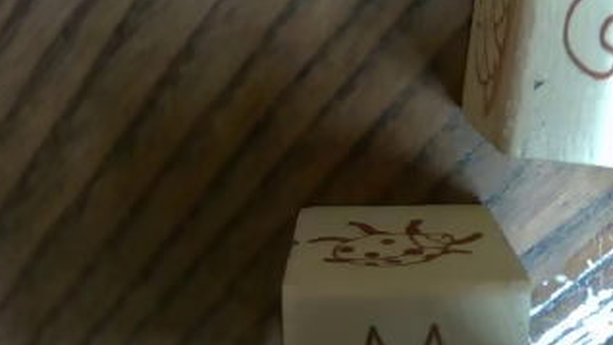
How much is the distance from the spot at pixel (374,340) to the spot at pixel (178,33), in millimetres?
Approximately 54 millimetres

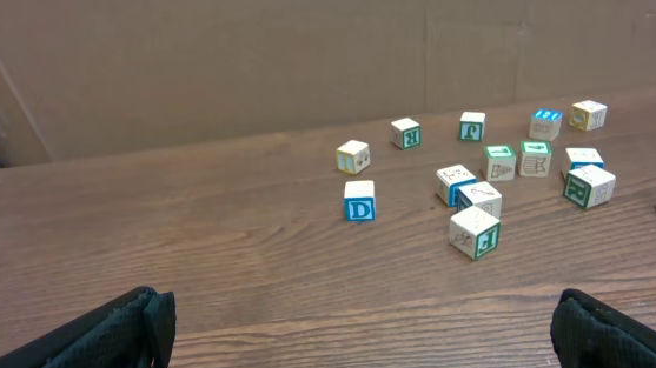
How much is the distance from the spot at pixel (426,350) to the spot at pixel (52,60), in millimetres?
Approximately 665 millimetres

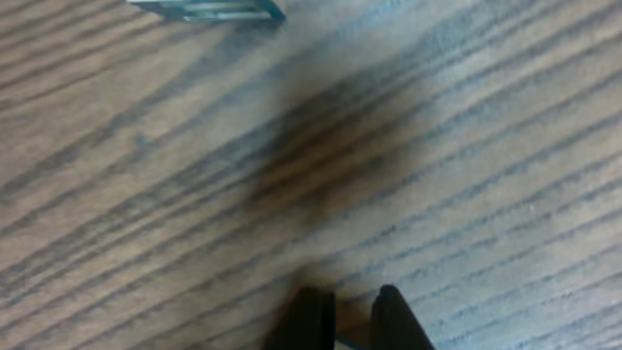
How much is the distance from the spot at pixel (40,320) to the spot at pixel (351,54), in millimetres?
Approximately 119 millimetres

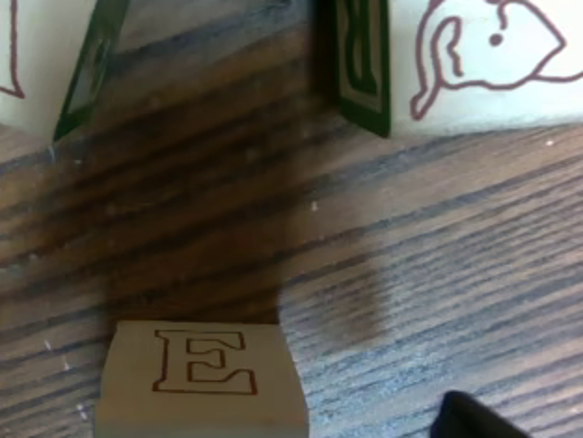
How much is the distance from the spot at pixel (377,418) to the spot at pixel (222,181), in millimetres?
Approximately 55 millimetres

